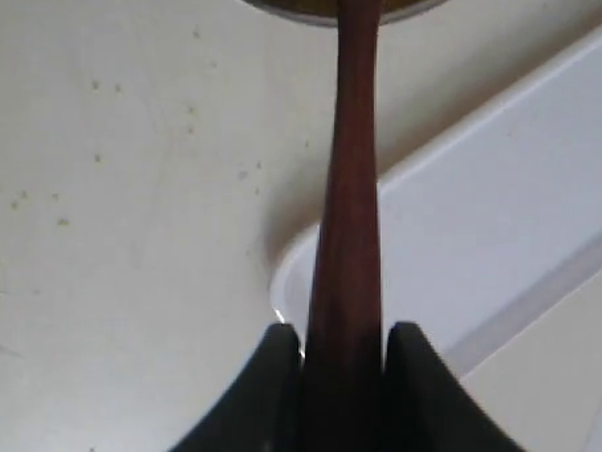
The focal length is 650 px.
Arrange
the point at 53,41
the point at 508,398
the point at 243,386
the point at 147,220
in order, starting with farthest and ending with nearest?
the point at 508,398
the point at 147,220
the point at 53,41
the point at 243,386

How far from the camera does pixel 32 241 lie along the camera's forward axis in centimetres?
23.3

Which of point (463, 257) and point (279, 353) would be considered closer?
point (279, 353)

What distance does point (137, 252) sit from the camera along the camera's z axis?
0.256m

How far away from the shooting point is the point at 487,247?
0.373m

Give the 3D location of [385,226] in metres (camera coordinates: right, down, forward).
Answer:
(0.041, 0.000, 0.317)

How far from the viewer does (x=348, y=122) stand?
4.33 inches

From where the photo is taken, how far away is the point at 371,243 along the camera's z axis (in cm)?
10.7

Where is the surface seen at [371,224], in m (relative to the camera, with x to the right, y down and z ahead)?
(0.012, 0.000, 0.107)

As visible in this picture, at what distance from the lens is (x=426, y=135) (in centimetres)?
29.9

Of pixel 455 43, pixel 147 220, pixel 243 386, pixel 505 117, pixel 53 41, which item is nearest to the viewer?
pixel 243 386

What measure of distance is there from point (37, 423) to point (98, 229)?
0.307 ft

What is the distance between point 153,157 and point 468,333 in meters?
0.258

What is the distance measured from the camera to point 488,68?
0.966 feet

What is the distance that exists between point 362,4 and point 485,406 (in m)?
0.437

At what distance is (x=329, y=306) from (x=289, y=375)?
13 mm

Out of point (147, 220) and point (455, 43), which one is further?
point (455, 43)

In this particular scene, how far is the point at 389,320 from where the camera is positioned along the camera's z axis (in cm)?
36.3

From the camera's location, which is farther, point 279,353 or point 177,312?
point 177,312

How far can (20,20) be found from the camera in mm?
191

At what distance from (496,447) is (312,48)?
190 millimetres

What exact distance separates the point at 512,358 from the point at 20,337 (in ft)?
1.117

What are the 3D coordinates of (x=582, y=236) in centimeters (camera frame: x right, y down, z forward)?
(18.6, 0.7, 42.3)
